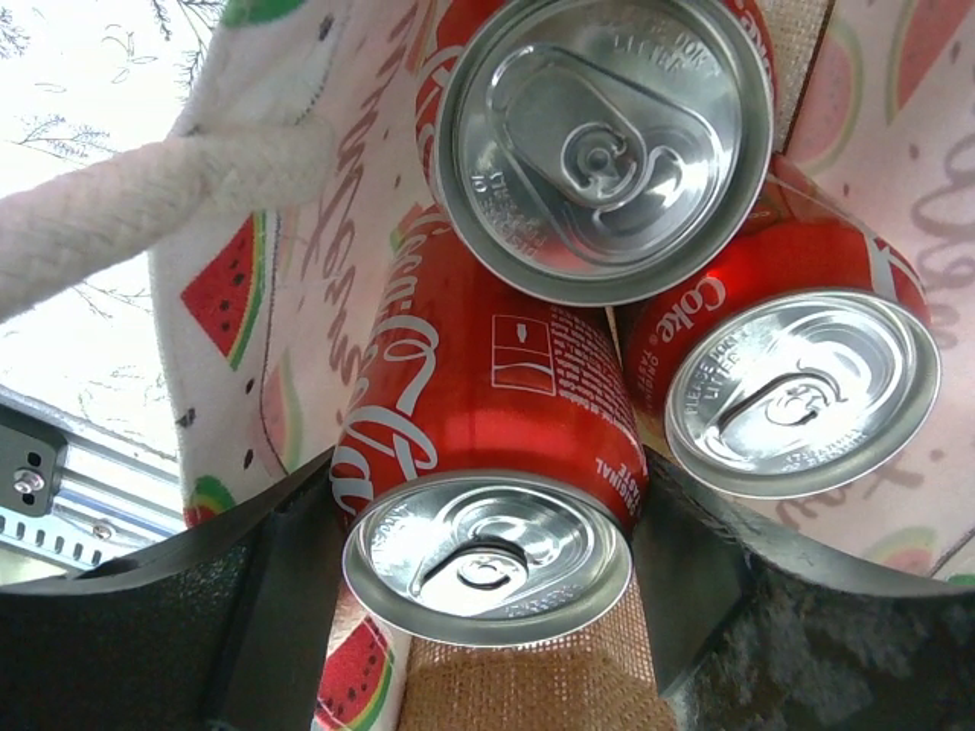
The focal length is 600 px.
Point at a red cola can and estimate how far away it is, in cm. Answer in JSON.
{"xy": [489, 440], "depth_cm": 10.0}
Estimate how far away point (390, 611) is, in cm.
11.7
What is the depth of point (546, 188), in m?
0.099
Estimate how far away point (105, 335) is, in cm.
26.8
